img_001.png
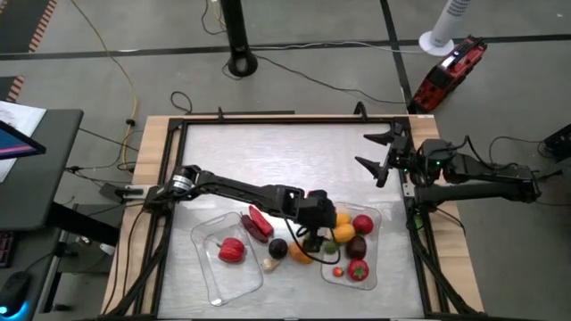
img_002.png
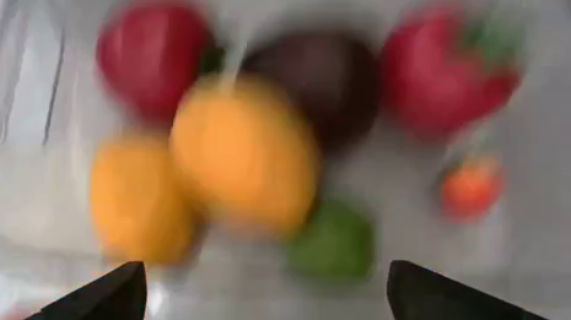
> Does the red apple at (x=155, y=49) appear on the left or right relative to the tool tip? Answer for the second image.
Hmm, left.
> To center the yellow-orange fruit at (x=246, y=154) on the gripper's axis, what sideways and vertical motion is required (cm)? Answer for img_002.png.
The move is 0.4 centimeters left and 2.1 centimeters up.
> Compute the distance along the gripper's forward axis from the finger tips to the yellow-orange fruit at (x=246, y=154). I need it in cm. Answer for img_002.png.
Looks like 7.1 centimeters.
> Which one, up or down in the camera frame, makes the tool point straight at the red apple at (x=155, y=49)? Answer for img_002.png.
Up, as the camera sees it.
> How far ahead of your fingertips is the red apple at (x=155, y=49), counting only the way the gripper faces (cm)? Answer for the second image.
The red apple at (x=155, y=49) is 10.7 centimeters ahead.
